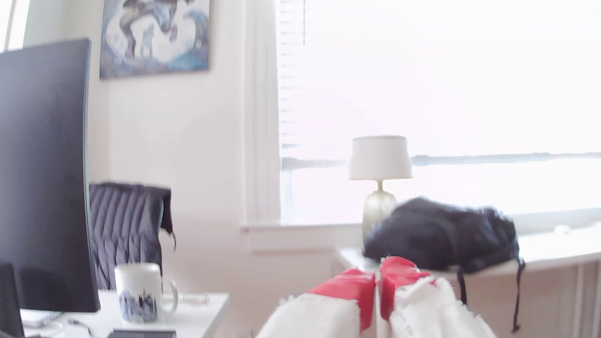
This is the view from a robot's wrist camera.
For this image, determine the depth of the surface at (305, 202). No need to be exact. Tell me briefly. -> Somewhere near 151 cm.
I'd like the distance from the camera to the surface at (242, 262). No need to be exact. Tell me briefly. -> Depth: 148 cm.
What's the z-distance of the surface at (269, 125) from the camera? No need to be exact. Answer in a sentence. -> It's 148 cm away.
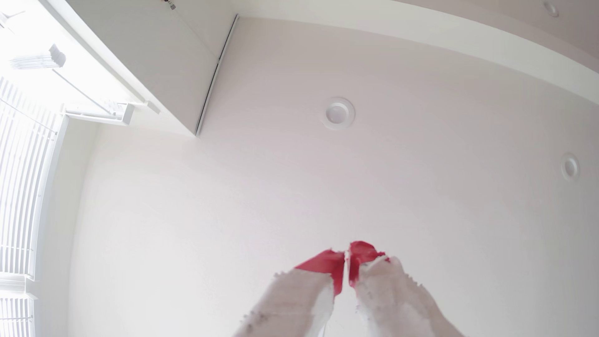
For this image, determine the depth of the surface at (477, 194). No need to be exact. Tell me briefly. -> Somewhere near 130 cm.
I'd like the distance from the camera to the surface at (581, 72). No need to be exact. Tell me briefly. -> Depth: 121 cm.
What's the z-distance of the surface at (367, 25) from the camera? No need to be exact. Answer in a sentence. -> It's 142 cm away.
